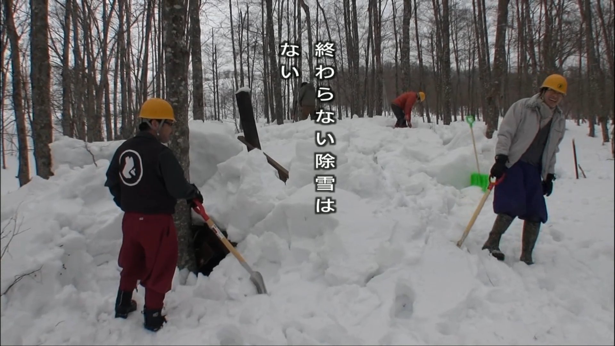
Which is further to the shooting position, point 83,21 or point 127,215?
point 83,21

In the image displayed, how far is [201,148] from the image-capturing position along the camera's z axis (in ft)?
15.8

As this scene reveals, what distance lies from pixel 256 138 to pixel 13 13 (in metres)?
6.54

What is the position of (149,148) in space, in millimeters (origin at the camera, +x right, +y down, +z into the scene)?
(-1239, -190, 2820)

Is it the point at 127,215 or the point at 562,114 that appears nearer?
the point at 127,215

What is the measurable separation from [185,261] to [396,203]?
2.63 m

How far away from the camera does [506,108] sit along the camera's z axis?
78.8 ft

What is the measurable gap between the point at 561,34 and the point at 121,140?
54.9 feet

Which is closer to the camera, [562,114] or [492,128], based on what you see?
[562,114]

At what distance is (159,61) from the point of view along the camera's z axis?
14570 millimetres

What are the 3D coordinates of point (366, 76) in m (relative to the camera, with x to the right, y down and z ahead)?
(3.29, -5.36, 19.86)

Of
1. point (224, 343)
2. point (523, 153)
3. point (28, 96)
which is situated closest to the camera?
point (224, 343)

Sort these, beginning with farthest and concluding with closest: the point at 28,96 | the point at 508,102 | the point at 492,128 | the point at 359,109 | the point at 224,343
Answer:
the point at 508,102 > the point at 359,109 > the point at 28,96 > the point at 492,128 > the point at 224,343

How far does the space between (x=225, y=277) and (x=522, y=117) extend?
3.30 m

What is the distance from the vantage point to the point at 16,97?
774cm

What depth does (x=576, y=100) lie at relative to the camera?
68.2ft

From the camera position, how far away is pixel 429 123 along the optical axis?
1175cm

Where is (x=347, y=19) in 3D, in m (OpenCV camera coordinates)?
(1.90, -7.39, 17.25)

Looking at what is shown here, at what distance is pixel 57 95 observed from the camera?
1380 cm

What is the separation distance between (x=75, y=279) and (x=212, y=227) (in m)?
1.33

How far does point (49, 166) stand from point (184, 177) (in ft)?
11.7

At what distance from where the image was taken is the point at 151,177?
2.81m

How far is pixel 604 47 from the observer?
1298cm
